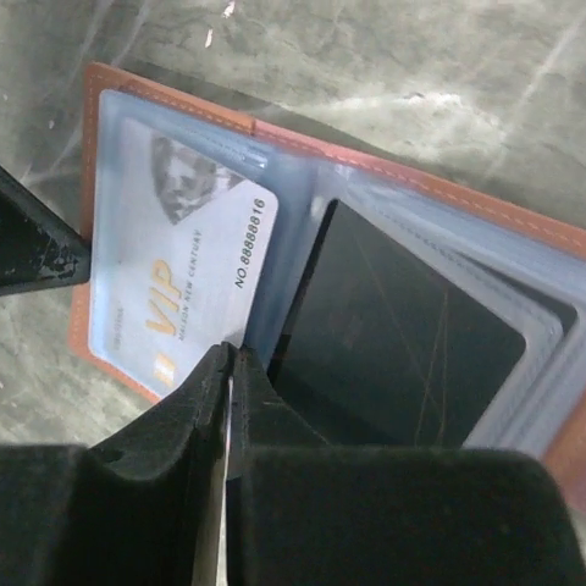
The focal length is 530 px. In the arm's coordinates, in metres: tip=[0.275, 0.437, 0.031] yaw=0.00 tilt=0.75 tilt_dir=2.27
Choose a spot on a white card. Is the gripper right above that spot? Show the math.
White card: at (184, 280)
Going straight down, the gripper lands at: (258, 339)
Gap right in the picture ≈ -0.019 m
Gap up in the picture ≈ 0.019 m
Picture right, in the arm's axes = (cos(yaw), sin(yaw)) = (cos(0.00), sin(0.00)) = (1.000, 0.000)
Picture up, in the arm's axes = (-sin(yaw), cos(yaw)) = (0.000, 1.000)
Move = gap right * picture right + gap up * picture up = -0.019 * (1.000, 0.000) + 0.019 * (0.000, 1.000) = (-0.019, 0.019) m
Goal = tip + move = (0.275, 0.437) + (-0.019, 0.019) = (0.256, 0.456) m
Distance to move = sqrt((-0.019)^2 + 0.019^2) = 0.027 m
Lined up (within 0.02 m)? 0.027 >= 0.02, so no
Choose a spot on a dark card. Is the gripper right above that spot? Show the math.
Dark card: at (398, 330)
Going straight down, the gripper lands at: (258, 339)
Gap right in the picture ≈ 0.045 m
Gap up in the picture ≈ 0.017 m
Picture right, in the arm's axes = (cos(yaw), sin(yaw)) = (cos(0.00), sin(0.00)) = (1.000, 0.000)
Picture up, in the arm's axes = (-sin(yaw), cos(yaw)) = (0.000, 1.000)
Move = gap right * picture right + gap up * picture up = 0.045 * (1.000, 0.000) + 0.017 * (0.000, 1.000) = (0.045, 0.017) m
Goal = tip + move = (0.275, 0.437) + (0.045, 0.017) = (0.320, 0.454) m
Distance to move = sqrt(0.045^2 + 0.017^2) = 0.048 m
Lined up (within 0.02 m)? 0.048 >= 0.02, so no
